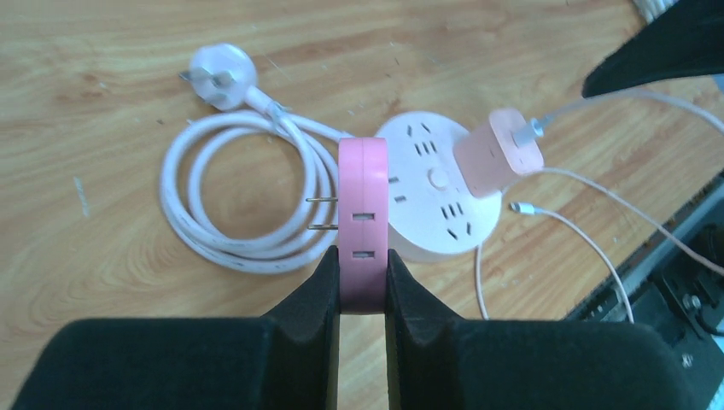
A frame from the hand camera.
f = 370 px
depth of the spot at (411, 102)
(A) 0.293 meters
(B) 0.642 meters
(A)
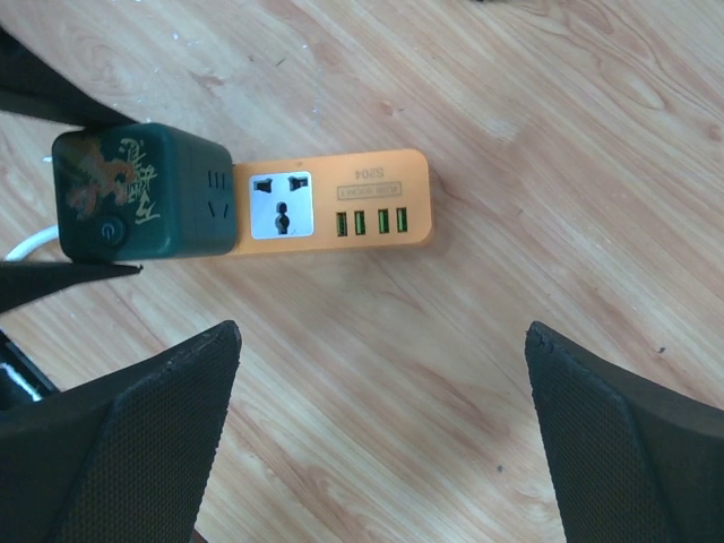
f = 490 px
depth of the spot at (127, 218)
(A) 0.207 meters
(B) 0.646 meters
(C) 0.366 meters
(A)
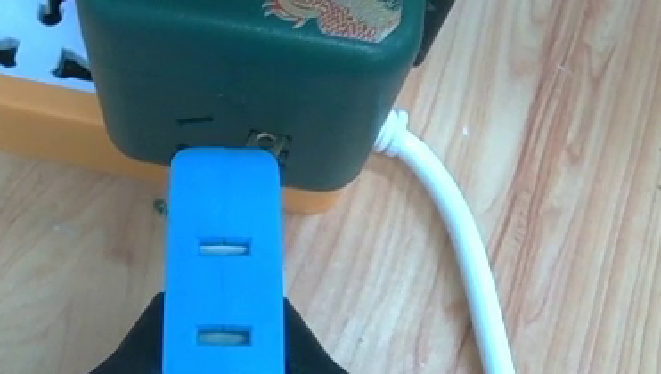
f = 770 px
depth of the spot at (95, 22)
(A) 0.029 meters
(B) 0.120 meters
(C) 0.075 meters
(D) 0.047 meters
(B)
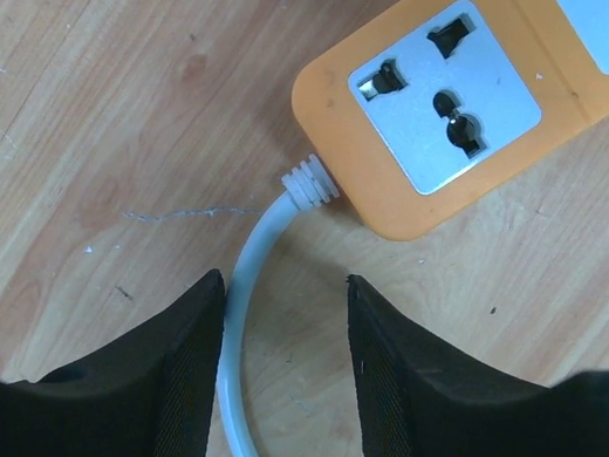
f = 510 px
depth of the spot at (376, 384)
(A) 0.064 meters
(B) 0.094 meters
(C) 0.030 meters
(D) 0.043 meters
(B)
